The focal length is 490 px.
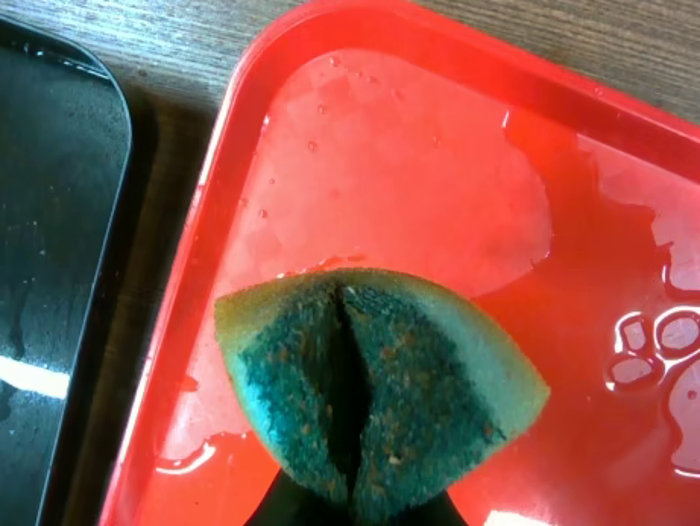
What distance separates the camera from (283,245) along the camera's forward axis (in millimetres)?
195

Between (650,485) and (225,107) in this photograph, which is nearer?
(225,107)

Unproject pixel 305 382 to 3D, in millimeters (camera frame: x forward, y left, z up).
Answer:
(68, 6, -16)

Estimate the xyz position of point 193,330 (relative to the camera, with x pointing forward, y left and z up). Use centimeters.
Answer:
(20.1, 6.3, -2.7)

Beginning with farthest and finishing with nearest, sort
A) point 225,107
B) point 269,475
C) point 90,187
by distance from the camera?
point 269,475 > point 90,187 > point 225,107

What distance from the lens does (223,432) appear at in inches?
8.44

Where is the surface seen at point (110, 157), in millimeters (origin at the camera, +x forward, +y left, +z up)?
(187, 90, 40)

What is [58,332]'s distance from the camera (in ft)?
0.668

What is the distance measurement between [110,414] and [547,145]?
211 mm

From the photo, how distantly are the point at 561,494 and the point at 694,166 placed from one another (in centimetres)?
15.2

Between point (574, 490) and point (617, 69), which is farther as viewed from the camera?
point (574, 490)

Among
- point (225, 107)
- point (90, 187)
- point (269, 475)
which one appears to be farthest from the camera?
point (269, 475)

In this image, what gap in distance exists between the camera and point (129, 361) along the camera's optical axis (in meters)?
0.208

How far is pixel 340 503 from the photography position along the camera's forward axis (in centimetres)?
6.2

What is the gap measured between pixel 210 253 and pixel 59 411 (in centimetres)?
10.0

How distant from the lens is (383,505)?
61mm

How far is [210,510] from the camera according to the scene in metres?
0.224

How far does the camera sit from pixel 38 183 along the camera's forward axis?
18.9cm

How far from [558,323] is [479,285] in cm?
3.8

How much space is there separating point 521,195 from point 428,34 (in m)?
0.069

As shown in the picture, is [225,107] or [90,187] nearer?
[225,107]

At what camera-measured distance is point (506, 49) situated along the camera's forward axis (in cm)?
16.5

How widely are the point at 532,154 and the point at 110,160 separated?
0.159 meters
